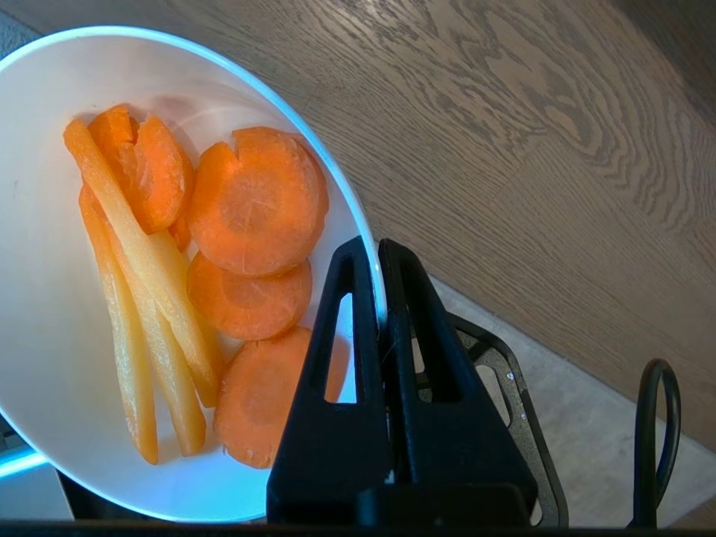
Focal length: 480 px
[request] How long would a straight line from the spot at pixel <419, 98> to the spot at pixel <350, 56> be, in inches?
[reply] 4.0in
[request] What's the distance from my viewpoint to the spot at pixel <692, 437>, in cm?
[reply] 101.4cm
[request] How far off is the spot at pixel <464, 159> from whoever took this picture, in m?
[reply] 0.664m
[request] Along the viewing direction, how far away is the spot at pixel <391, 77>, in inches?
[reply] 23.7in
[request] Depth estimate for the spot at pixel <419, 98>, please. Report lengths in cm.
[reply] 61.9cm
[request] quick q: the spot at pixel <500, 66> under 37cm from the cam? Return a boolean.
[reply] false
